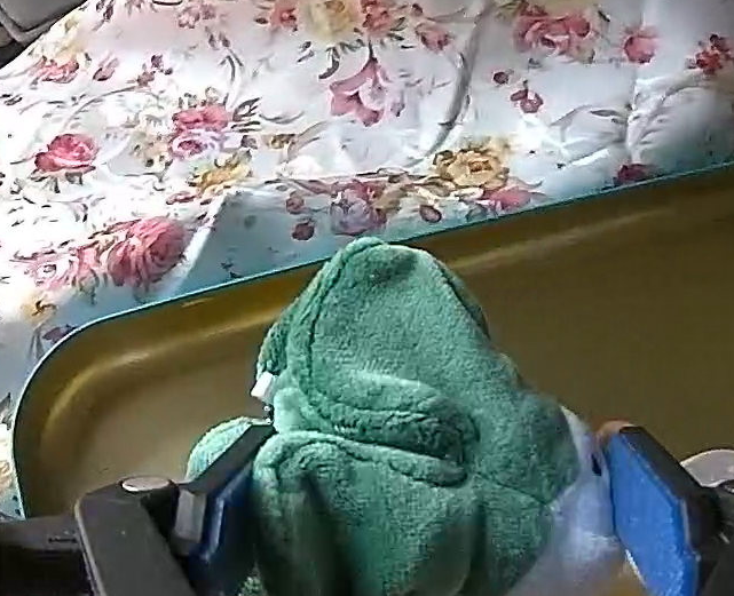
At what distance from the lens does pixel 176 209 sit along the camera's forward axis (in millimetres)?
281

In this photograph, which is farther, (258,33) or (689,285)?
(258,33)

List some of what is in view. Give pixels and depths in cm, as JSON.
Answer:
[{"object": "gold tin tray", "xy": [733, 279], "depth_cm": 28.8}, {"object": "green plush toy", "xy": [401, 416], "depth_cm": 13.2}]

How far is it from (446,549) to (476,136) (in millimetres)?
202

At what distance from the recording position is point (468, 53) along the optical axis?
0.298m

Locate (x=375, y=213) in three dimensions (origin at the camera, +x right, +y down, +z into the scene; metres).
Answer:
(0.003, -0.028, 0.279)

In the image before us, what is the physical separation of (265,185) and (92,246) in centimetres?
6.2

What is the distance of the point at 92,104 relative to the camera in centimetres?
33.9

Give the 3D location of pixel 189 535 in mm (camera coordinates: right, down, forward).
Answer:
(-23, 31, 107)

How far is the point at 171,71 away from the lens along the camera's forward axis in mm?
343

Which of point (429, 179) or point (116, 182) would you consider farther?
point (116, 182)

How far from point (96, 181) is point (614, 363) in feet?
0.672

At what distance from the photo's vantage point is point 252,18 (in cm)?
32.0

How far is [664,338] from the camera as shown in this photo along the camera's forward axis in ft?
0.917

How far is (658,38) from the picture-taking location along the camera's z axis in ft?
0.893

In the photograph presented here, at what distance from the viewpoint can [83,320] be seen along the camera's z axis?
0.265m

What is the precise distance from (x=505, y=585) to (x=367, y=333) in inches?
1.86
